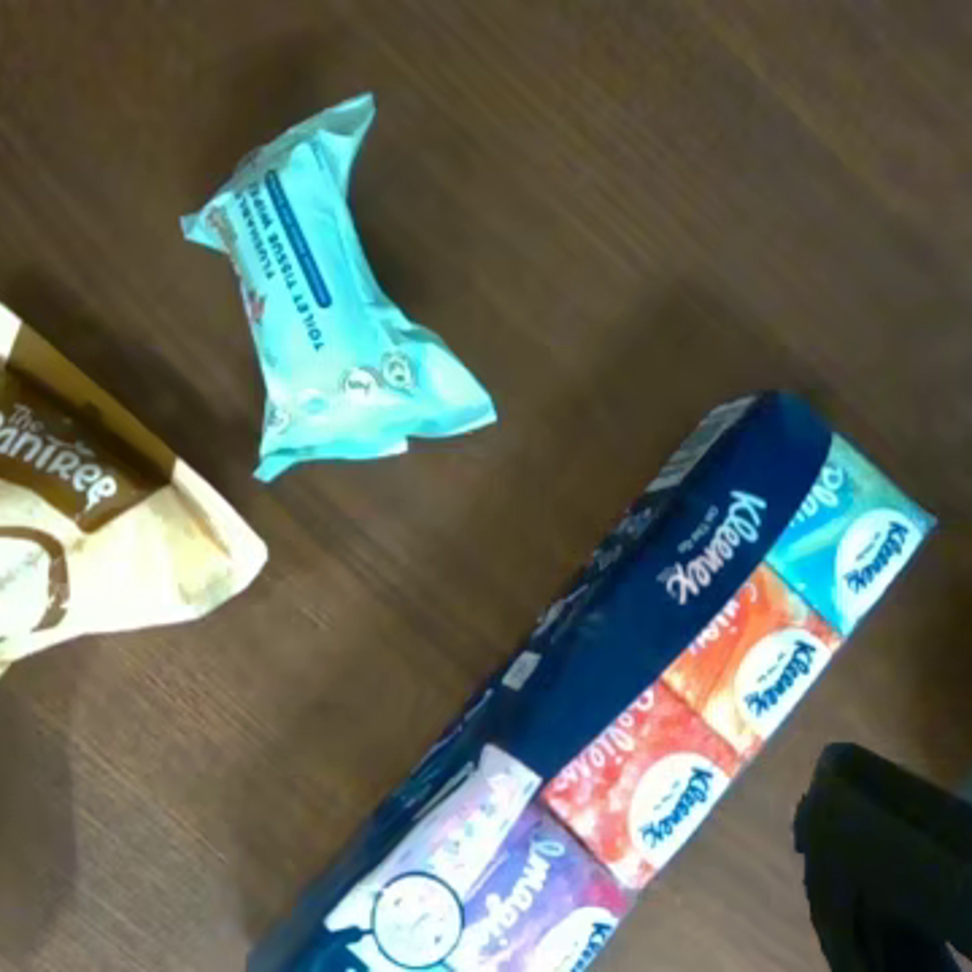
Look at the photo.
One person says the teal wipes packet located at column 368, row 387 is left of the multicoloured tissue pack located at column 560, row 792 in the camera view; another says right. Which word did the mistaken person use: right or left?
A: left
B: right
B
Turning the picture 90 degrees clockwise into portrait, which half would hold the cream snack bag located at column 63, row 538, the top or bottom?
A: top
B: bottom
A
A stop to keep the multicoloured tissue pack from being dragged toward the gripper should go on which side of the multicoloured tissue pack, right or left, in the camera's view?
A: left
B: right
A
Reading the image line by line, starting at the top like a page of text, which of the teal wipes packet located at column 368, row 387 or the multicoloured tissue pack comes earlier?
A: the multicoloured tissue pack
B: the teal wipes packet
B
